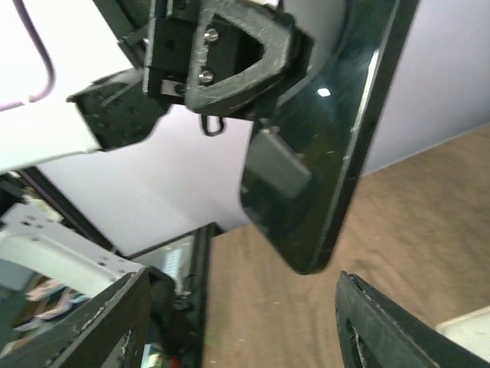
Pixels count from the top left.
Question: Estimate the sideways and vertical offset of the pale case @ (467, 331) from the gripper's line of sight. [cm]
Answer: Right 25.3 cm; down 22.5 cm

Question: Along the approach direction, how far must the gripper still advance to reach the pale case @ (467, 331) in cm?
Answer: 16.8 cm

